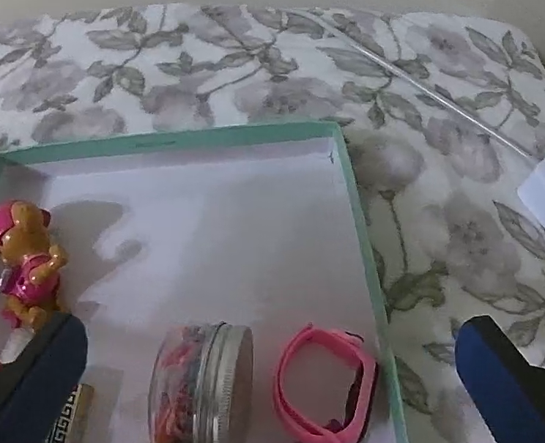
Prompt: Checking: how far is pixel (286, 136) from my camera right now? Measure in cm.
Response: 28.4 cm.

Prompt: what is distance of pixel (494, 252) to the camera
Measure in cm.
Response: 26.7 cm.

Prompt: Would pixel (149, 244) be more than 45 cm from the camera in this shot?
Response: No.

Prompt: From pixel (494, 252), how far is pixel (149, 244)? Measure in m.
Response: 0.218 m.

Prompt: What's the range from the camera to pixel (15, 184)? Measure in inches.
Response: 10.9 in.

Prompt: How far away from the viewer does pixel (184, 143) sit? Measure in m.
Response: 0.278 m.

